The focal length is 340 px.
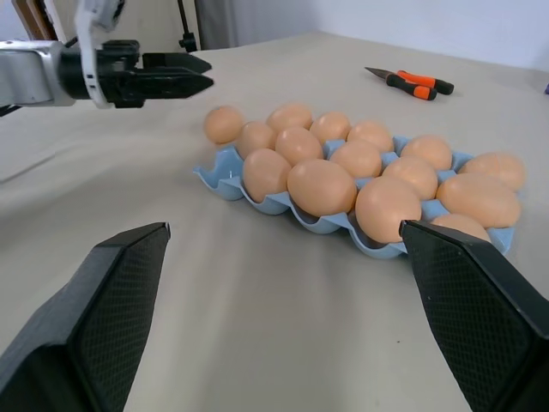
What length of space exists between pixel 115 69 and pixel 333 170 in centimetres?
20.7

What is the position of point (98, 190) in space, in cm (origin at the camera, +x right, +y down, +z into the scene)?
(-16.7, -1.3, 32.6)

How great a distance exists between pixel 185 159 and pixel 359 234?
0.218 meters

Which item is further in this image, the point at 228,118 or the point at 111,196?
the point at 228,118

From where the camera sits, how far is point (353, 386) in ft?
0.548

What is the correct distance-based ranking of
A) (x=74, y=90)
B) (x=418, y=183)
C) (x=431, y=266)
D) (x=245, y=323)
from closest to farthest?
1. (x=431, y=266)
2. (x=245, y=323)
3. (x=418, y=183)
4. (x=74, y=90)

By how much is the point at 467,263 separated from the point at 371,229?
0.151 meters

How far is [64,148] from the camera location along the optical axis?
404 mm

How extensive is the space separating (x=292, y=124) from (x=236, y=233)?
0.142 m

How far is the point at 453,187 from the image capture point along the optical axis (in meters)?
0.241

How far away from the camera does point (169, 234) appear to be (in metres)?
0.107

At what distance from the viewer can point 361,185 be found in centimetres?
25.4

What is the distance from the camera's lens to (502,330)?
61 mm

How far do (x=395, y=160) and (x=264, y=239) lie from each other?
0.392 ft

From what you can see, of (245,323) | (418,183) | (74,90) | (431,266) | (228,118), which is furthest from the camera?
(228,118)

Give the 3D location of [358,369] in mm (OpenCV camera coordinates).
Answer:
(46, 86, 175)

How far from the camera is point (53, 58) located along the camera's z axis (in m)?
0.286

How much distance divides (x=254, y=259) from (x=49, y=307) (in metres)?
0.186

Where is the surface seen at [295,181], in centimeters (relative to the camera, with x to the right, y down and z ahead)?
(1.8, -1.7, 24.9)

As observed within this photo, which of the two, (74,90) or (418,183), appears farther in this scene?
(74,90)

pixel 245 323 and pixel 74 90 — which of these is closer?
pixel 245 323

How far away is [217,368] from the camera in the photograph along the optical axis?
17.8 centimetres

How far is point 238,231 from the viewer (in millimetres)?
270
